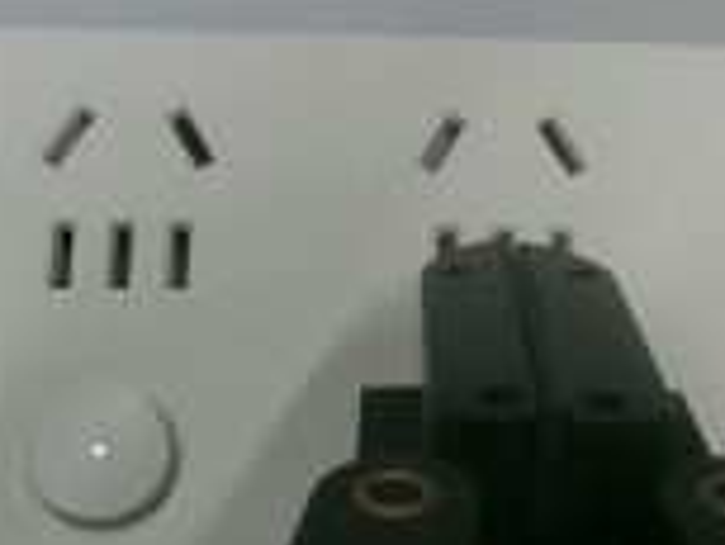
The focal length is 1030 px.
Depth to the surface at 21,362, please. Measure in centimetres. 11.2
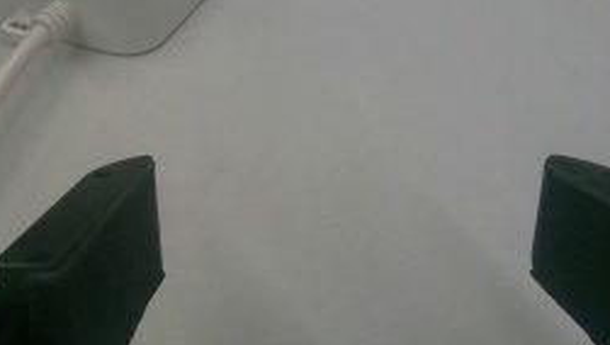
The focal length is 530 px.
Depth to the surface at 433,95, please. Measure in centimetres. 21.9
